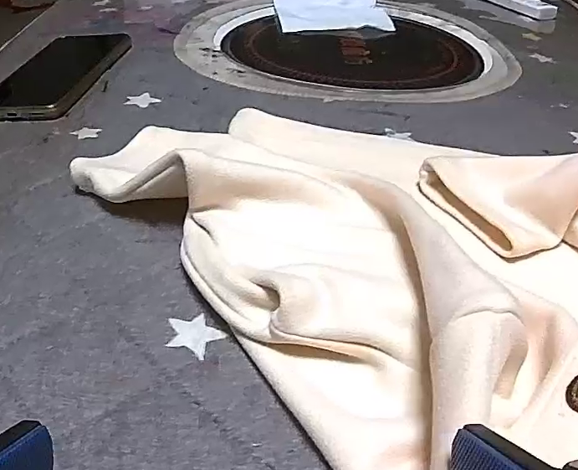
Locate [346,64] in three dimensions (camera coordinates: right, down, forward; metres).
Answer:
(0.050, -0.144, 0.515)

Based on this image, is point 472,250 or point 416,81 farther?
point 416,81

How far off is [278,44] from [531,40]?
272mm

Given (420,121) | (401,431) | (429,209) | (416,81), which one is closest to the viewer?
(401,431)

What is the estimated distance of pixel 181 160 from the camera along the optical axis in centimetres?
27.1

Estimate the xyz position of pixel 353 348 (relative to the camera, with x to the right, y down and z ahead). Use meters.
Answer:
(0.024, 0.041, 0.224)

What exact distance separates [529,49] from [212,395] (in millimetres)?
507

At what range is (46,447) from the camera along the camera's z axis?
0.415 feet

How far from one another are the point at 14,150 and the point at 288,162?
0.186 m

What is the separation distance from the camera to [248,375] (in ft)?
0.748

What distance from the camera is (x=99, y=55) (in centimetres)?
49.5

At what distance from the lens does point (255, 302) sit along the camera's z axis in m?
0.237

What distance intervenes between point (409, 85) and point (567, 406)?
13.87 inches

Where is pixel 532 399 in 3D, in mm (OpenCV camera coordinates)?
(81, 53, 190)

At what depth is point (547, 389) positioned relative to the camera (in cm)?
18.3

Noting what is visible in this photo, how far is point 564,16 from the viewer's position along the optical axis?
0.710 m

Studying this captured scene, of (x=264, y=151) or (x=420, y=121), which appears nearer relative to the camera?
(x=264, y=151)

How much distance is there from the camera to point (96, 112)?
0.420 m

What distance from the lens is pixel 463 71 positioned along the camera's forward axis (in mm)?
512

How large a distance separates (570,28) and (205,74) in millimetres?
465

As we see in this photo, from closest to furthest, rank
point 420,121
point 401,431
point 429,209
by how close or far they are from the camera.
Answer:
1. point 401,431
2. point 429,209
3. point 420,121

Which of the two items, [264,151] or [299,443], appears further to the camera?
[264,151]

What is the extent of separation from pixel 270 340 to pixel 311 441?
4.2cm
